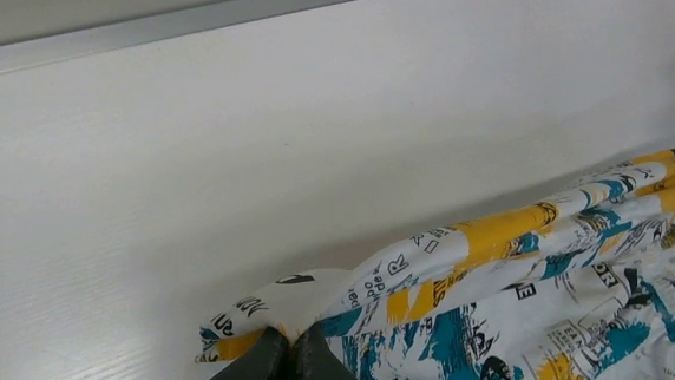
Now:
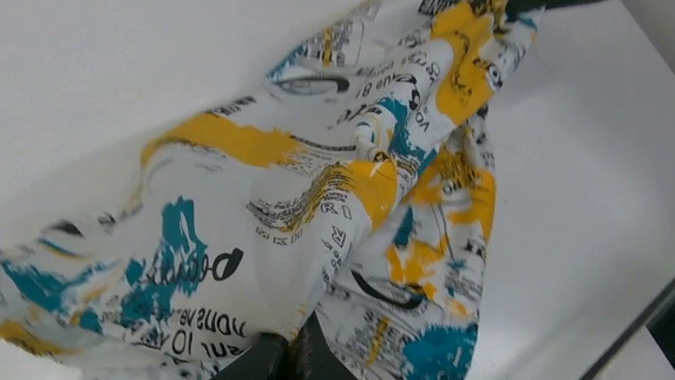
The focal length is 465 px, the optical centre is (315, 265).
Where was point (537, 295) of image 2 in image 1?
out of view
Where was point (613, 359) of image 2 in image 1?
out of view
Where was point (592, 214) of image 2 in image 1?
out of view
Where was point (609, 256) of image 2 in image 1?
out of view
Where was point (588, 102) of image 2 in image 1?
out of view
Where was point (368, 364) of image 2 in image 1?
out of view
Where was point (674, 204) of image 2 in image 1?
out of view
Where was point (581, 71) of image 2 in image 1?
out of view
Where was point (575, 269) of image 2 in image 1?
out of view
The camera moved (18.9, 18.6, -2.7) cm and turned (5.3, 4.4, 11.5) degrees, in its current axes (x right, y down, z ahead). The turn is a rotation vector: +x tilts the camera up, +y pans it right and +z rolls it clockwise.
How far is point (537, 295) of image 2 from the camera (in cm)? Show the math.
In image 1: out of view, so can't triangulate
Depth by eye ≈ 49.4 cm
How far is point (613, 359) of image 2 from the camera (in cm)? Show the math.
In image 1: out of view, so can't triangulate
Depth by eye ≈ 49.9 cm
